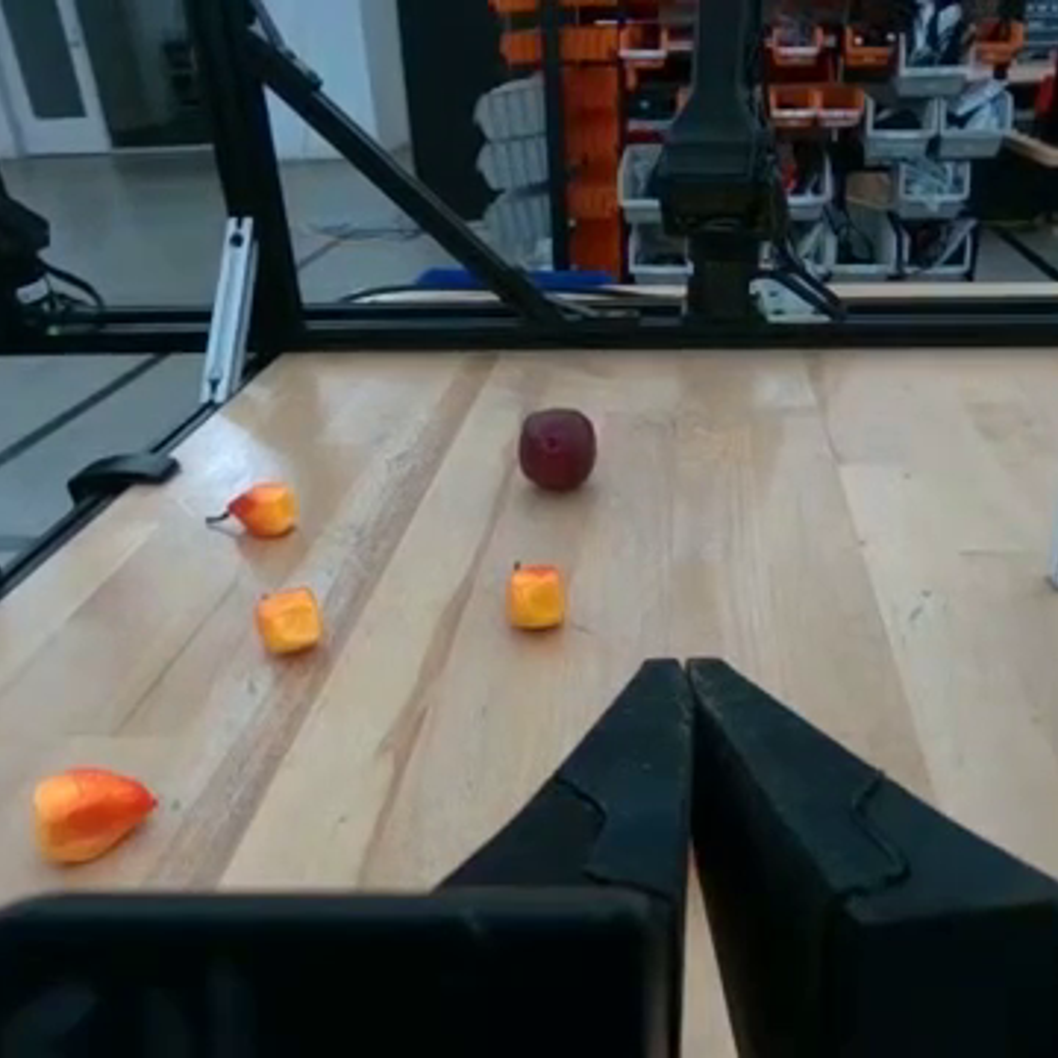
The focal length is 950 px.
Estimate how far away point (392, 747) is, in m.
0.358
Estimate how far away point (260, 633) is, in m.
0.407
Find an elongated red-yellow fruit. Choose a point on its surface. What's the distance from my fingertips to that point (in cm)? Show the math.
Where the fingertips would meet: pixel (679, 694), depth ≈ 10.9 cm
Elongated red-yellow fruit: pixel (95, 803), depth ≈ 31.0 cm
Ahead = object depth − fingertip depth = 31.0 − 10.9 = 20.1 cm
Right of the fingertips ≈ -17.3 cm
Down from the fingertips ≈ 7.1 cm
Distance = √(ahead² + right² + down²) = √(20.1² + (-17.3)² + 7.1²) = 27.5 cm
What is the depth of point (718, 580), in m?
0.450
